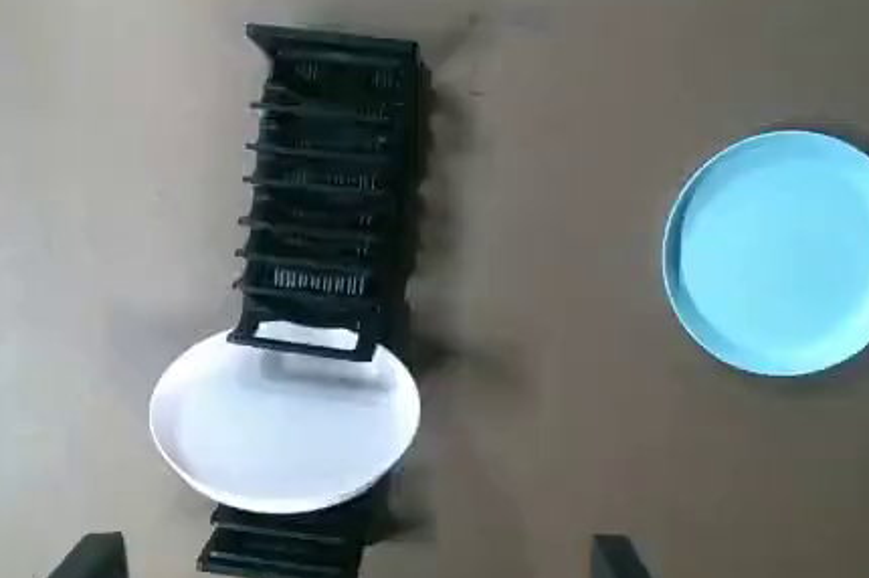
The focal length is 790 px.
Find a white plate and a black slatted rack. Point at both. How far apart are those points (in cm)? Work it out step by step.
White plate: at (789, 233), depth: about 60.0 cm
Black slatted rack: at (330, 223), depth: about 58.2 cm
Gap in the image plane: about 35.1 cm
Depth gap = 60.0 - 58.2 = 1.8 cm
Distance = sqrt(gap in the image plane^2 + depth gap^2) = sqrt(35.1^2 + 1.8^2) = 35.1 cm
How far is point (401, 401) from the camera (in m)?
0.565
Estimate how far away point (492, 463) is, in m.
0.636
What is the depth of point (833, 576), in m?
0.626
